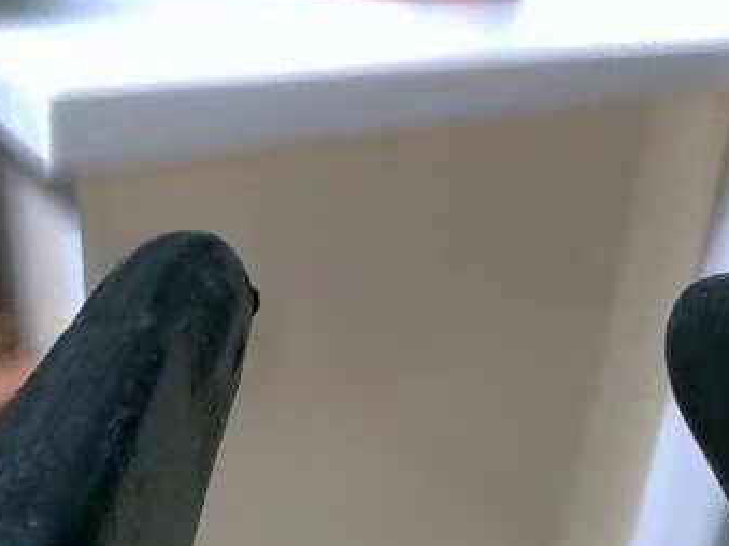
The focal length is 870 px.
The spot at (179, 155) appears at a camera distance of 38 centimetres.
Of the spot at (104, 87) and the spot at (708, 323), the more distant from the viewpoint is the spot at (104, 87).
The vector from the spot at (91, 93) to the spot at (708, 323) has a length of 30 centimetres.
The z-distance from the camera to the spot at (121, 336) is 7 centimetres.
The scene depth at the spot at (91, 93) is 35 centimetres.
The range from the camera to the spot at (136, 342) is 7 centimetres.
In the real scene, the spot at (136, 342) and the spot at (179, 155) are separated by 32 centimetres, point to point.
From the viewpoint of this photo, the spot at (151, 381) is 7 centimetres away.
